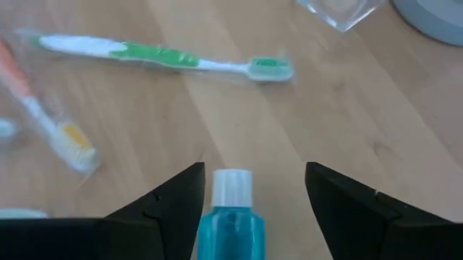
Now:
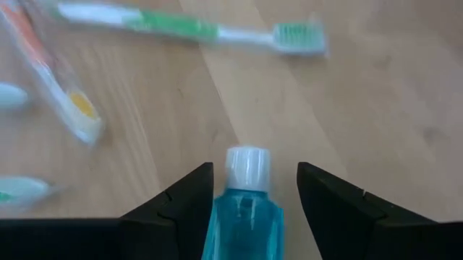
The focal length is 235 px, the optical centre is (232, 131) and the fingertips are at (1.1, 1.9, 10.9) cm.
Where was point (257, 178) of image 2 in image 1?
[241, 195]
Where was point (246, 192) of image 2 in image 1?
[232, 209]
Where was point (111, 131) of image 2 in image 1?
[105, 160]
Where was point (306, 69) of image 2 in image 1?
[276, 93]
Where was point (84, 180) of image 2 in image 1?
[82, 208]
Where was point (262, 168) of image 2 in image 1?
[245, 187]
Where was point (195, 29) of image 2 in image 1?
[178, 61]
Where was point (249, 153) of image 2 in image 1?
[234, 174]
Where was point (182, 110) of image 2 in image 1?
[169, 135]
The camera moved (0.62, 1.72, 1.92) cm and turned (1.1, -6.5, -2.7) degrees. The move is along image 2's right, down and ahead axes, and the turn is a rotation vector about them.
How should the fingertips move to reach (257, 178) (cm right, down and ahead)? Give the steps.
Match in image 1: (241, 195)
Lens distortion: small
Corrected for the turn = (241, 195) rotated by (-1.1, 6.5, 2.7) degrees = (265, 202)
Parallax in y = 202 - 178 = 24 px
Pixels from centre = 202 - 131 = 71 px
Depth = (focal length * move down - pixels from centre * move ahead) / parallax = (235 * 1.72 - 71 * 1.92) / 24 = (404.2 - 136.32) / 24 = 267.88 / 24 = 11.2 cm
Right of the camera = (x - centre x) * depth / focal length = (257 - 232) * 11.2 / 235 = 1.2 cm
Down from the camera = (y - centre y) * depth / focal length = (178 - 131) * 11.2 / 235 = 2.2 cm
From the fingertips = (right, down, depth) - fingertips = (1.2, 2.2, 11.2) - (1.1, 1.9, 10.9) = (0.1, 0.3, 0.3) cm
Would the fingertips close on that exact spot? yes
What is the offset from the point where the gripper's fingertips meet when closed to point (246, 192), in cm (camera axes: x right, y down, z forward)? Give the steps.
Match in image 1: (232, 209)
Lens distortion: small
Corrected for the turn = (232, 209) rotated by (-1.1, 6.5, 2.7) degrees = (255, 215)
Parallax in y = 215 - 192 = 23 px
Pixels from centre = 215 - 131 = 84 px
Depth = (focal length * move down - pixels from centre * move ahead) / parallax = (235 * 1.72 - 84 * 1.92) / 23 = (404.2 - 161.28) / 23 = 242.92 / 23 = 10.6 cm
Right of the camera = (x - centre x) * depth / focal length = (246 - 232) * 10.6 / 235 = 0.6 cm
Down from the camera = (y - centre y) * depth / focal length = (192 - 131) * 10.6 / 235 = 2.8 cm
From the fingertips = (right, down, depth) - fingertips = (0.6, 2.8, 10.6) - (1.1, 1.9, 10.9) = (-0.5, 0.9, -0.3) cm
Would the fingertips close on that exact spot? yes
